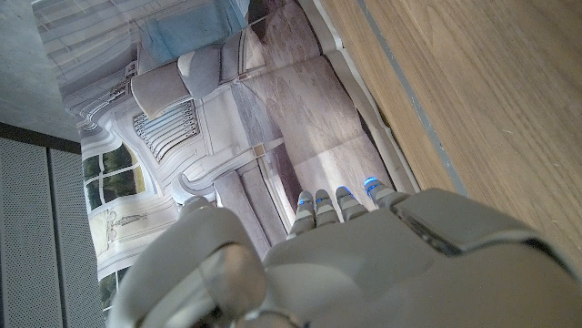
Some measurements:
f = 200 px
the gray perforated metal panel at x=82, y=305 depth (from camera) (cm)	101.4
